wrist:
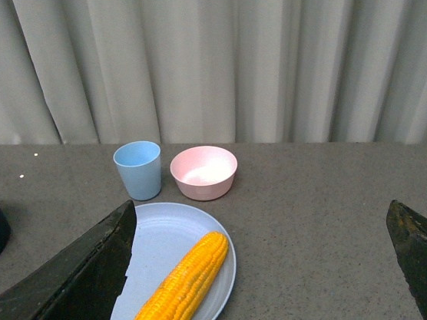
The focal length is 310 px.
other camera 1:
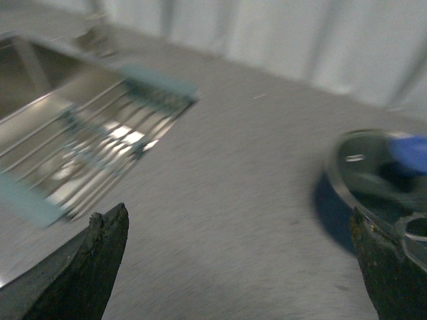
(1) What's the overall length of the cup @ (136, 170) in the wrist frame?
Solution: The physical length of the cup @ (136, 170) in the wrist frame comes to roughly 4.2 in.
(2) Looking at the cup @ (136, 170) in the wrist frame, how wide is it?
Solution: A grasp on the cup @ (136, 170) in the wrist frame requires a jaw opening of about 2.7 in.
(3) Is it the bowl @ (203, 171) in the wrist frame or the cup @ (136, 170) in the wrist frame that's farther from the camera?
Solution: Comparing the cup @ (136, 170) in the wrist frame and the bowl @ (203, 171) in the wrist frame, the more distant object is the bowl.
